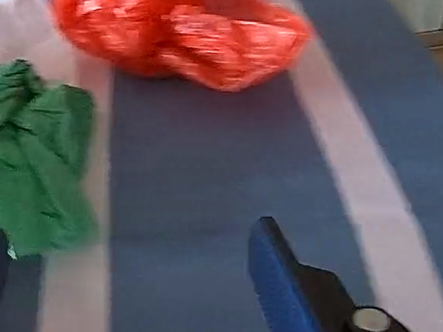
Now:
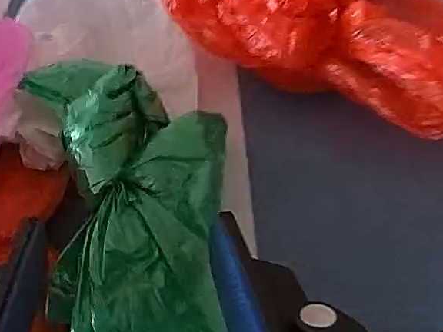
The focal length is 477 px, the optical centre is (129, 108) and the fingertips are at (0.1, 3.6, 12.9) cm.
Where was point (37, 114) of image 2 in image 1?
out of view
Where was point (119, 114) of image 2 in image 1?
[11, 85]
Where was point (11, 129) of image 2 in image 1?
out of view
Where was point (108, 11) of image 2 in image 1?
[21, 33]
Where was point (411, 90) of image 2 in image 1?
[216, 60]
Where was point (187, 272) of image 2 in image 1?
[49, 176]
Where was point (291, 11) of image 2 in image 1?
[133, 17]
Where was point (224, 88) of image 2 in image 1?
[99, 78]
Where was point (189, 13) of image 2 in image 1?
[69, 27]
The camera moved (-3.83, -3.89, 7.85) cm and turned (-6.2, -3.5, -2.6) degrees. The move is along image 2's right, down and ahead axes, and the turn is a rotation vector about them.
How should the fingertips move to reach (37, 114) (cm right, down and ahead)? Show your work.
Match in image 1: out of view, so can't triangulate
Estimated depth: about 16.7 cm
Right of the camera = (x - centre x) * depth / focal length = (37 - 129) * 16.7 / 477 = -3.2 cm
Down from the camera = (y - centre y) * depth / focal length = (114 - 108) * 16.7 / 477 = 0.2 cm
Offset = (right, down, depth) - fingertips = (-3.2, 0.2, 16.7) - (0.1, 3.6, 12.9) = (-3.3, -3.4, 3.8) cm
Between the fingers? no
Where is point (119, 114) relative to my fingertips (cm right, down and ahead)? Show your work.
Match in image 1: (11, 85)
Lens distortion: small
Without the rotation = (11, 85) rotated by (6.2, 3.5, 2.6) degrees = (43, 29)
Parallax in y = 29 - 114 = -85 px
Pixels from centre = 29 - 108 = -79 px
Depth = (focal length * move down - pixels from centre * move ahead) / parallax = (477 * (-3.89) - (-79) * 7.85) / (-85) = (-1855.53 - (-620.15)) / (-85) = -1235.38 / (-85) = 14.5 cm
Right of the camera = (x - centre x) * depth / focal length = (119 - 129) * 14.5 / 477 = -0.3 cm
Down from the camera = (y - centre y) * depth / focal length = (114 - 108) * 14.5 / 477 = 0.2 cm
Offset = (right, down, depth) - fingertips = (-0.3, 0.2, 14.5) - (0.1, 3.6, 12.9) = (-0.4, -3.4, 1.6) cm
Between the fingers? no
